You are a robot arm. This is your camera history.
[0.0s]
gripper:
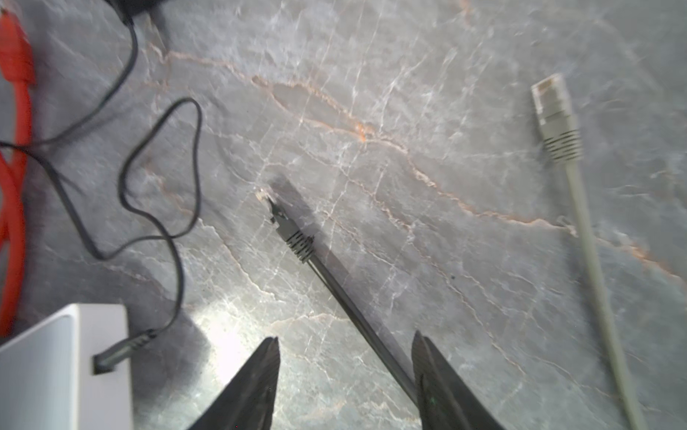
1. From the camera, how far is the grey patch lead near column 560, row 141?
12.9 centimeters
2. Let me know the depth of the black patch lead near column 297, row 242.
12.9 centimeters
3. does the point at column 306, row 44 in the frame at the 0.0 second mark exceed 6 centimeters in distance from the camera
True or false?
True
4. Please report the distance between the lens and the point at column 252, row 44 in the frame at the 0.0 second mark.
14.4 centimeters
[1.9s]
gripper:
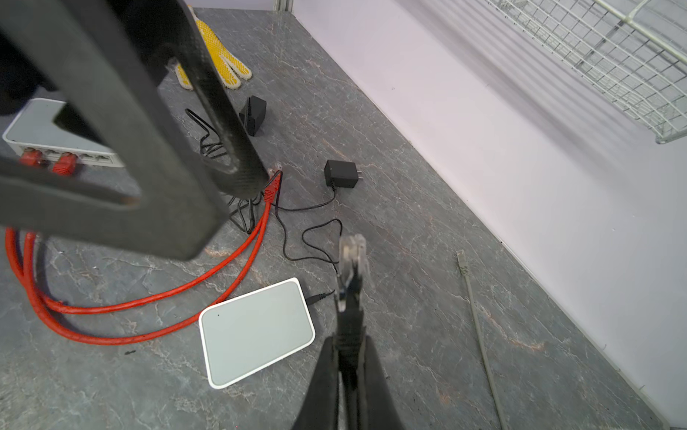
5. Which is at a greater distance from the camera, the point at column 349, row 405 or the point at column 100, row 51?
The point at column 349, row 405
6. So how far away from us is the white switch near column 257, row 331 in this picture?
25.8 centimeters
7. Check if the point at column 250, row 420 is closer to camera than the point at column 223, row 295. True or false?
True
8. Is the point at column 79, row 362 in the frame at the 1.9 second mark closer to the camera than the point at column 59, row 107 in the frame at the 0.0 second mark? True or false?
False
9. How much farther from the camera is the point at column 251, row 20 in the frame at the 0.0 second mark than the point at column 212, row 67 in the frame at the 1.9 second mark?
4.5 centimeters
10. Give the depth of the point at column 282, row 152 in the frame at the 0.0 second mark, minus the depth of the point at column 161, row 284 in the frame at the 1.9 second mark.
-12.4 centimeters
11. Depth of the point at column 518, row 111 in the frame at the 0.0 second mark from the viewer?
13.7 centimeters
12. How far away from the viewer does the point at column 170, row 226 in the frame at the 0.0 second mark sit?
14.4 centimeters
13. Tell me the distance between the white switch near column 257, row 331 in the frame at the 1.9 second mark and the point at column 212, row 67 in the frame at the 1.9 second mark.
23.3 centimeters
